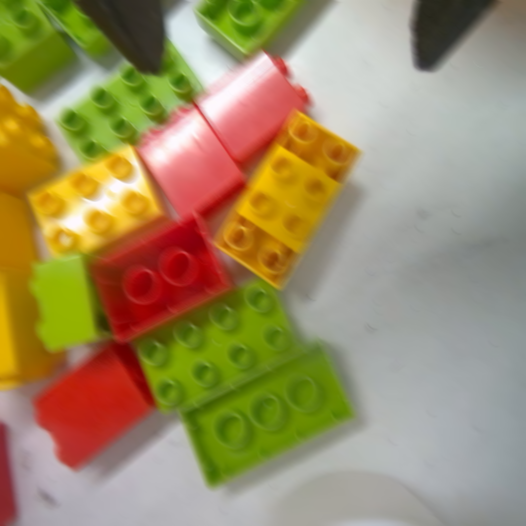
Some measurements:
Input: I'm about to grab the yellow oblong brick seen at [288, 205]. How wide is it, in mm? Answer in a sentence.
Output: A grasp on the yellow oblong brick seen at [288, 205] requires a jaw opening of about 32 mm.
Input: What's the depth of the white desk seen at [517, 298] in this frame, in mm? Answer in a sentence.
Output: From the viewpoint of this photo, the white desk seen at [517, 298] is 161 mm away.
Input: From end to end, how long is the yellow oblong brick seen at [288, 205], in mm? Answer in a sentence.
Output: At full length, the yellow oblong brick seen at [288, 205] measures close to 63 mm.
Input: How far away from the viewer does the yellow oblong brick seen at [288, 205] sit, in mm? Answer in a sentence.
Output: As far as I can tell, the yellow oblong brick seen at [288, 205] is 150 mm from the camera.
